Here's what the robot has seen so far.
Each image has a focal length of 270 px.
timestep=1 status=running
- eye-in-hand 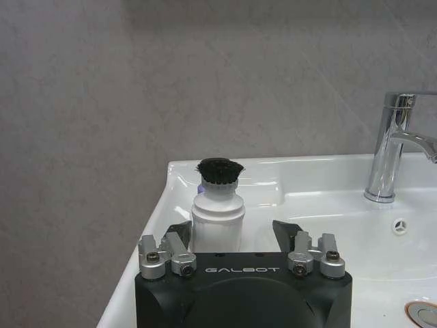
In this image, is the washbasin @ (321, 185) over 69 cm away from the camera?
no

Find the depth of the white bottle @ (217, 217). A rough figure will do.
about 18 cm

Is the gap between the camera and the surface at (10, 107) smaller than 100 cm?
yes

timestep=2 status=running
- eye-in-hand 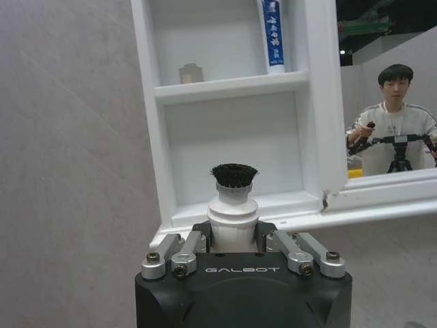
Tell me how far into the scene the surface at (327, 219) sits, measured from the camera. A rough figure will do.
about 41 cm

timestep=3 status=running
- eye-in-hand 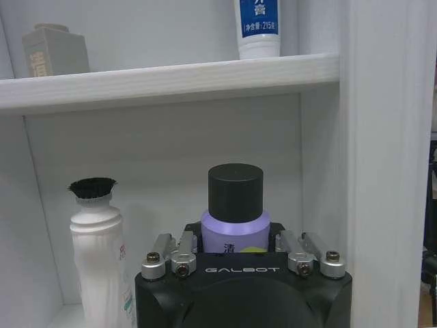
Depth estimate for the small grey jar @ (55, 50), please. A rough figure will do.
about 19 cm

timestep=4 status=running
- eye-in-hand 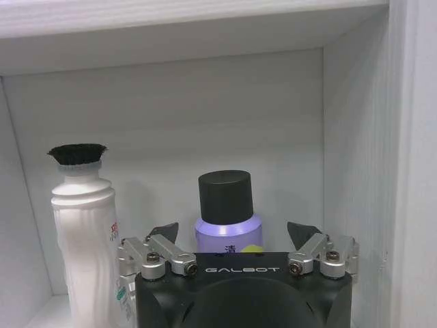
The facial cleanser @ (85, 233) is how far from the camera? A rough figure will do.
about 17 cm

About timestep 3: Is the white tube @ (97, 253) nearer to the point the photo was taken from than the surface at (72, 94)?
no

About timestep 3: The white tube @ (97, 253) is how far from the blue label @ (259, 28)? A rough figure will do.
about 21 cm

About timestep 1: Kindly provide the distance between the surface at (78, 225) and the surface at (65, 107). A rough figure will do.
about 24 cm

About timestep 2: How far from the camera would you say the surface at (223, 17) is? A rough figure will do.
about 47 cm

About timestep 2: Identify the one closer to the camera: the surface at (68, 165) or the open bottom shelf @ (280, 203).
the open bottom shelf @ (280, 203)

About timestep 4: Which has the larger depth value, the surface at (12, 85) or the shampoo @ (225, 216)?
the surface at (12, 85)

